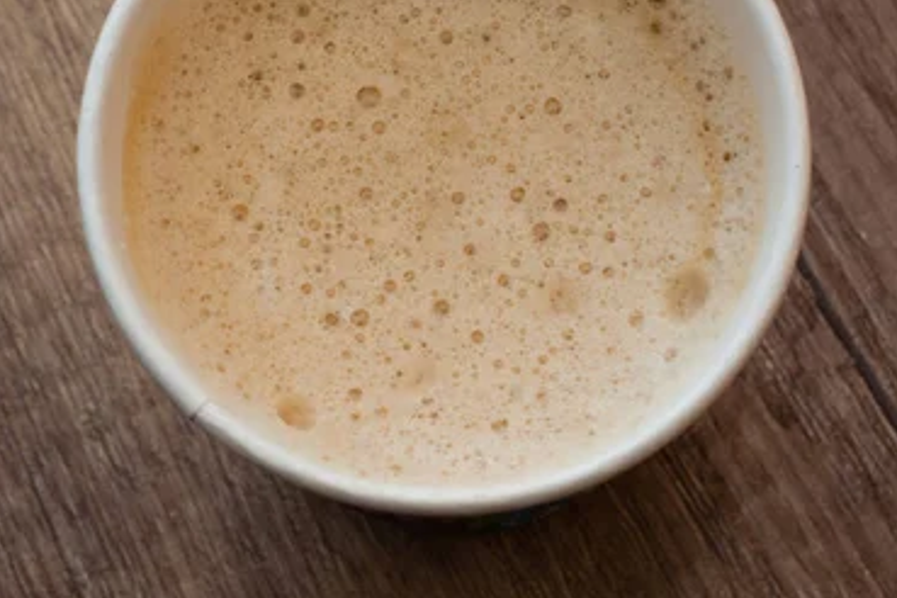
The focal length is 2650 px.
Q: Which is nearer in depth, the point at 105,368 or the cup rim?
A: cup rim
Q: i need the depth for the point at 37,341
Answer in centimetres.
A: 34.6
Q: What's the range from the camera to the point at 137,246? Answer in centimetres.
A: 31.4
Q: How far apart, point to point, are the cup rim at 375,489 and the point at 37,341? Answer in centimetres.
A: 6.8
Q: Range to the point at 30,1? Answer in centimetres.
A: 35.2
